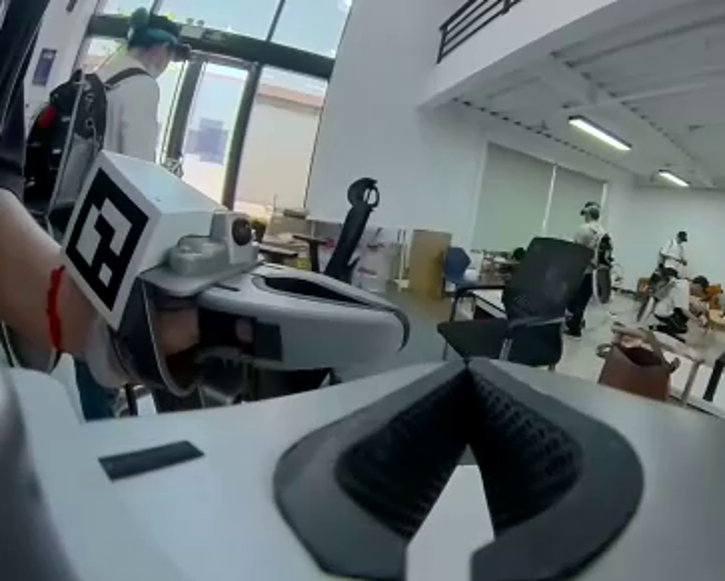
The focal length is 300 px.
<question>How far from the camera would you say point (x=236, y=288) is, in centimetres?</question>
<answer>Point (x=236, y=288) sits about 16.7 cm away.</answer>
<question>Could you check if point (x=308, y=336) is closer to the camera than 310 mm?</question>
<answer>yes</answer>
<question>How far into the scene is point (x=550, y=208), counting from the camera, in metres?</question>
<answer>It's about 4.559 m away.</answer>
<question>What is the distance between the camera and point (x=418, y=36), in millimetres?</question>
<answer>3259 mm.</answer>
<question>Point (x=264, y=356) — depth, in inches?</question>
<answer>6.4 in, roughly.</answer>
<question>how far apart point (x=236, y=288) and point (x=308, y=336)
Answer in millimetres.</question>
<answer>About 47 mm.</answer>
